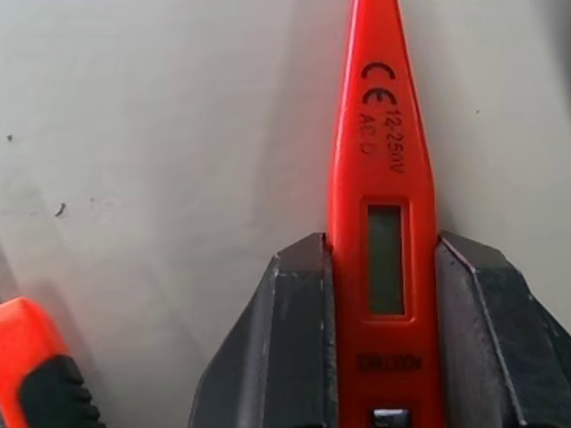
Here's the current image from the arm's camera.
**Question:** How far from the camera would you say the orange tester screwdriver at (382, 157) is (centimetres)?
**Answer:** about 9.0 centimetres

**Question:** How far is the surface at (176, 372) from me, looking through this camera (centimetres)?
**Answer:** about 9.8 centimetres

**Question:** Does the surface at (276, 380) appear closer to the camera than the surface at (332, 188) in this picture?
**Answer:** yes

**Question:** What's the camera's distance to the surface at (418, 17) (centimetres)?
**Answer:** about 10.7 centimetres

**Question:** What is the true 3D distance from the orange tester screwdriver at (382, 157) to the surface at (92, 86) (centimetres)?
**Answer:** about 5.2 centimetres

**Question:** What's the z-distance of the surface at (92, 86) from the camera (centimetres)?
**Answer:** about 10.6 centimetres

